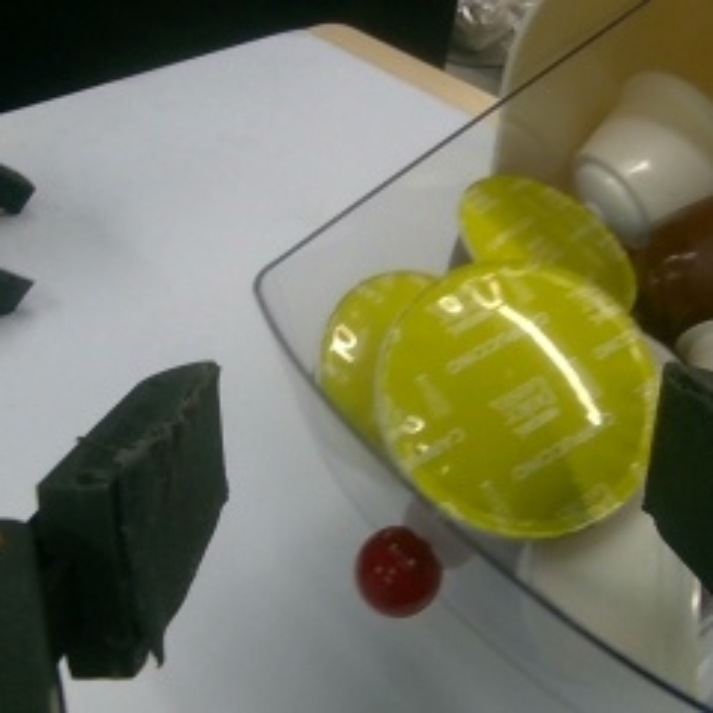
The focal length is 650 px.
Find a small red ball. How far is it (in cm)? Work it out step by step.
Position in the image: (399, 571)
Opposite edges: (398, 527), (398, 616)
Span in the image = 616 - 527 = 89 px
Physical span: about 1.7 cm
Depth = focal length * physical span / span in the image = 650 * 1.7 / 89 = 12.4 cm
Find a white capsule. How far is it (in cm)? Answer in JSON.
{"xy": [655, 150], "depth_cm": 18.2}
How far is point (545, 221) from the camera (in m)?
0.174
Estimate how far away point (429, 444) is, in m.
0.118
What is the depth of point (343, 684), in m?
0.220
